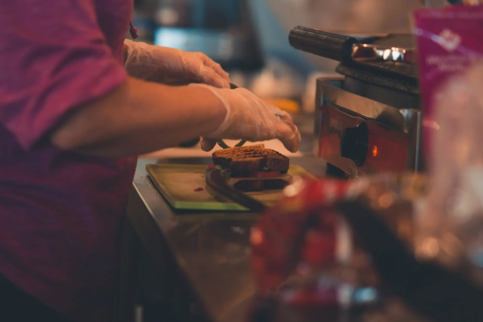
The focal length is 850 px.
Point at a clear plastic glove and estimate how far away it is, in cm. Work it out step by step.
Position in the image: (251, 120)
Endpoints: (191, 85), (299, 133)
Span in pixels = sqrt((299 - 191)**2 + (133 - 85)**2) = 118 px
Actual span ~ 18.4 cm
Distance = focal length * actual span / span in pixels = 850 * 18.4 / 118 = 132.5 cm
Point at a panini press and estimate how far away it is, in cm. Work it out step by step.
Position in the image: (367, 102)
Endpoints: (348, 35), (384, 171)
Span in pixels = sqrt((384 - 348)**2 + (171 - 35)**2) = 141 px
Actual span ~ 23.4 cm
Distance = focal length * actual span / span in pixels = 850 * 23.4 / 141 = 141.1 cm
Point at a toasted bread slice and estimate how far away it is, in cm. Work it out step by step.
Position in the image: (251, 159)
Endpoints: (212, 156), (288, 162)
Span in pixels = sqrt((288 - 212)**2 + (162 - 156)**2) = 76 px
Actual span ~ 13.2 cm
Distance = focal length * actual span / span in pixels = 850 * 13.2 / 76 = 147.6 cm
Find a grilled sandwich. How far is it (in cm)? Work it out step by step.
Position in the image: (253, 168)
Endpoints: (213, 161), (290, 176)
Span in pixels = sqrt((290 - 213)**2 + (176 - 161)**2) = 78 px
Actual span ~ 13.5 cm
Distance = focal length * actual span / span in pixels = 850 * 13.5 / 78 = 147.1 cm
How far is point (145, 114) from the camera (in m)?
1.14
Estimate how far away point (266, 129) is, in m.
1.34
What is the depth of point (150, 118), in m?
1.14
